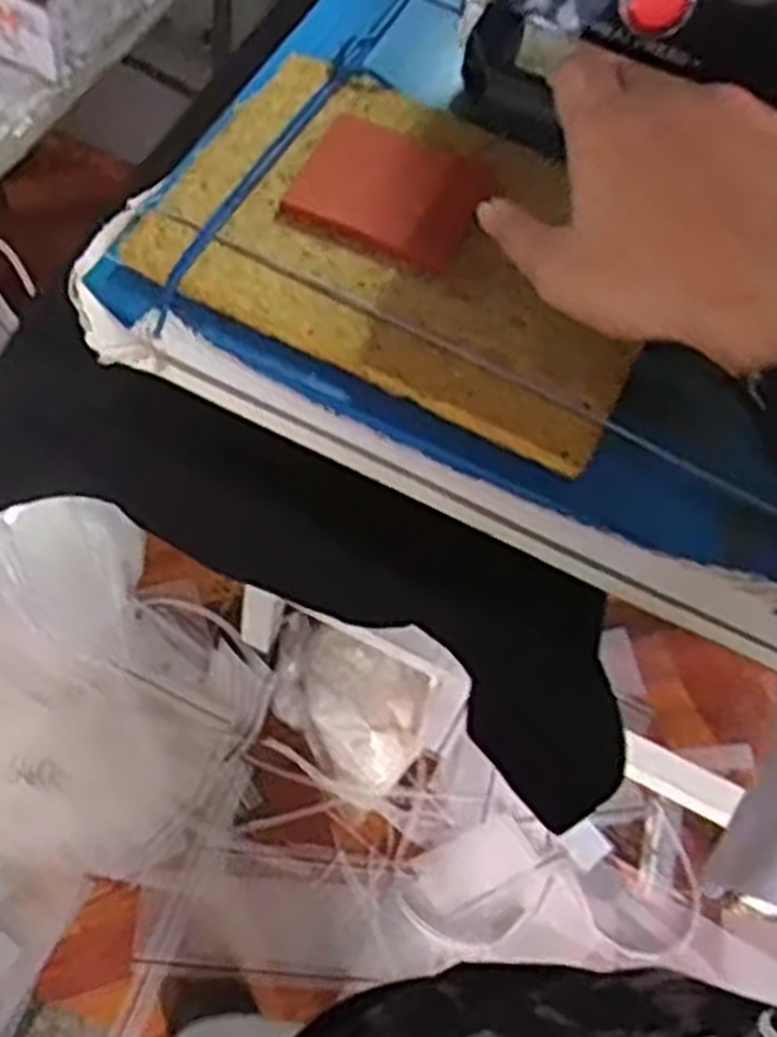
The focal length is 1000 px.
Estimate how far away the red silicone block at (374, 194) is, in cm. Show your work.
Edges: (304, 161), (471, 229)
Real size ≈ 9.3 cm
Size in pixels = √((471 − 304)² + (229 − 161)²) = 180 px
Distance = focal length × real size / size in pixels = 1000 × 9.3 / 180 = 51.7 cm
